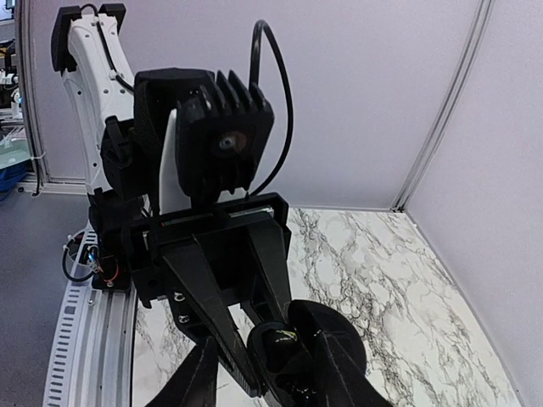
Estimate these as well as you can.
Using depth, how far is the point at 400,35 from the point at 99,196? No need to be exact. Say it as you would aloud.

Seventy centimetres.

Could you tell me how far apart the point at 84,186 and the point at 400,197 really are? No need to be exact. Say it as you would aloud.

Ninety centimetres.

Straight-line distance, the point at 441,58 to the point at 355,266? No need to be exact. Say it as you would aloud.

Fifty-eight centimetres.

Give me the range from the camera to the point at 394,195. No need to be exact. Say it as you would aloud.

Eighty-seven centimetres.

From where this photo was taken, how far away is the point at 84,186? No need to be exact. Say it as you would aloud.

Sixty-one centimetres.

